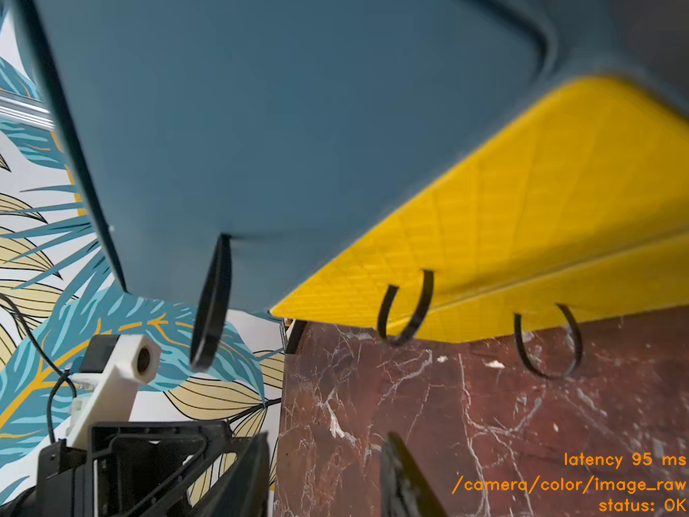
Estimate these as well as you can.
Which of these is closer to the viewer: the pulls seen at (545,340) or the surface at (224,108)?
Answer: surface at (224,108)
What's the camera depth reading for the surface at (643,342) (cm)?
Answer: 17.1
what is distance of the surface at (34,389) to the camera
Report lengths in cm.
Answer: 52.1
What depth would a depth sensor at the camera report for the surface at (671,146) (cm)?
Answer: 6.8
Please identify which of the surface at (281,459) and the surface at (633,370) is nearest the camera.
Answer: surface at (633,370)
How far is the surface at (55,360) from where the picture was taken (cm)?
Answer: 54.5
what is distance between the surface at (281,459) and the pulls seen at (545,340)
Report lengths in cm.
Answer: 49.5
